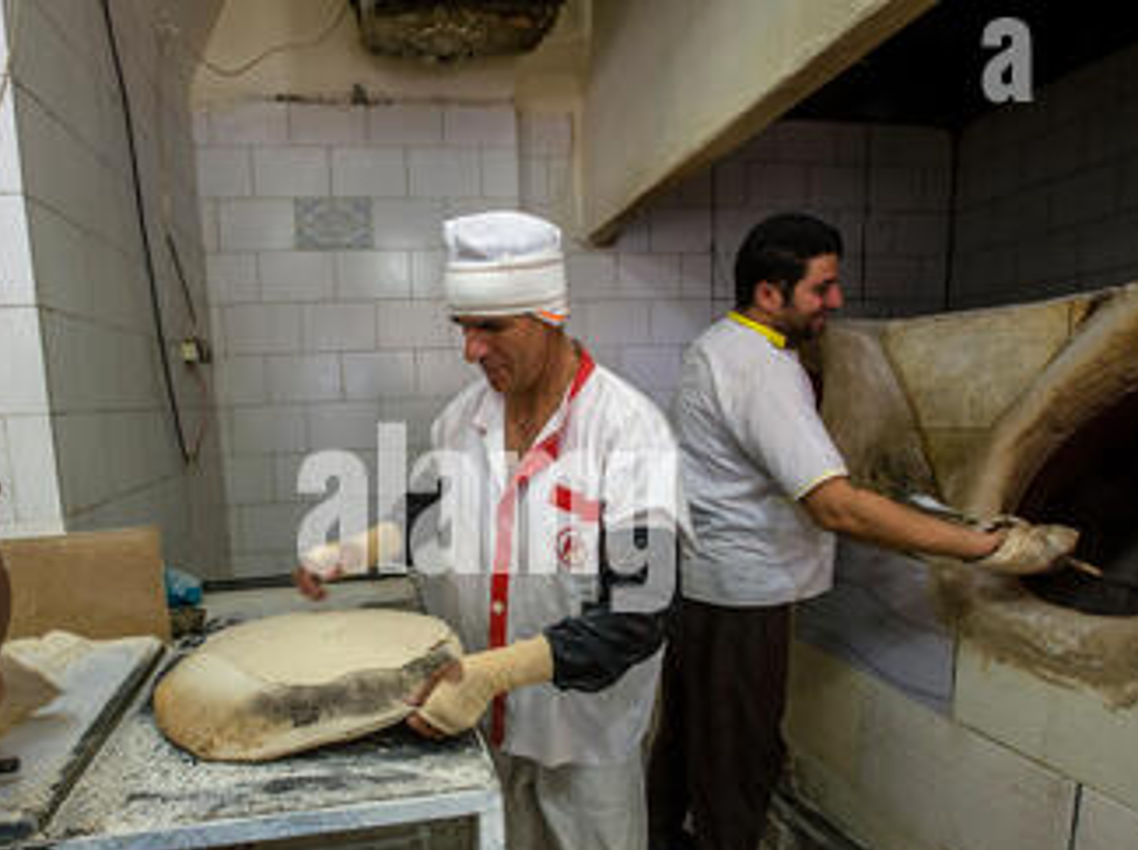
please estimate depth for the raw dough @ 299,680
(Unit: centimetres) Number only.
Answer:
150
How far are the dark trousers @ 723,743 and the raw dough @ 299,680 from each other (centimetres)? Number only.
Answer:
137
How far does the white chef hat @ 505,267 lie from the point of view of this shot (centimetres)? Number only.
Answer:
168
